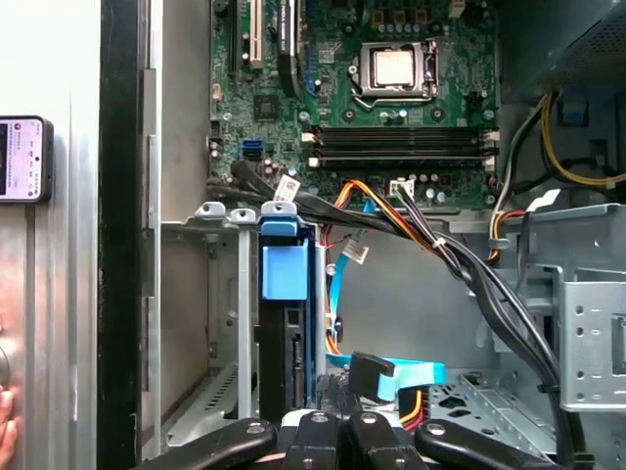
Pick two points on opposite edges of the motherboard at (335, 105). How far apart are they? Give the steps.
Real span ≈ 24.5 cm
Opposite edges: (210, 105), (496, 105)
Span in pixels = 496 - 210 = 286 px
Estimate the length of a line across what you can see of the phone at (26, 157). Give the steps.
Real span ≈ 7.7 cm
Opposite edges: (26, 116), (26, 202)
Span in pixels = 202 - 116 = 86 px
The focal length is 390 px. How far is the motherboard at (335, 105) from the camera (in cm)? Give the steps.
Depth = focal length · real span / span in pixels = 390 · 24.5 / 286 = 33.4 cm
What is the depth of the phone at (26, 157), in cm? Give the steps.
Depth = focal length · real span / span in pixels = 390 · 7.7 / 86 = 34.9 cm
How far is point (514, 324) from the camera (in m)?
0.222
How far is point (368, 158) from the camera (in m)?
0.302
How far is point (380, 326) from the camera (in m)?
0.344
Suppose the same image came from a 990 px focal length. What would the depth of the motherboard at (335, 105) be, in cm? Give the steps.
Depth = focal length · real span / span in pixels = 990 · 24.5 / 286 = 84.8 cm
